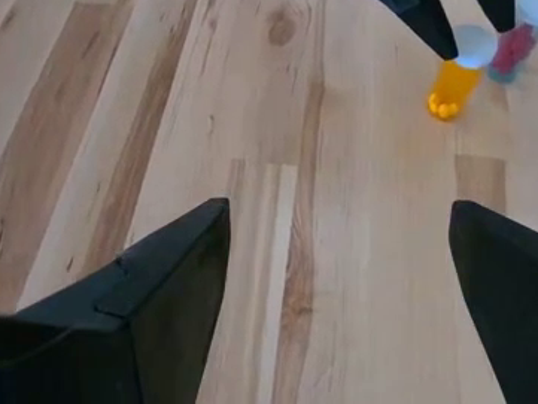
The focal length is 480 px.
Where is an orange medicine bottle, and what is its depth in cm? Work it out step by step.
Location: (459, 73)
Edges: (441, 66), (479, 80)
Size in the image = sqrt((479 - 441)^2 + (80 - 66)^2) = 40 px
True size: about 2.2 cm
Distance = focal length * true size / size in the image = 480 * 2.2 / 40 = 26.4 cm
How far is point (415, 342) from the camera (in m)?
0.24
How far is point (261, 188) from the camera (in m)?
0.28
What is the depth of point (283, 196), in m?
0.28
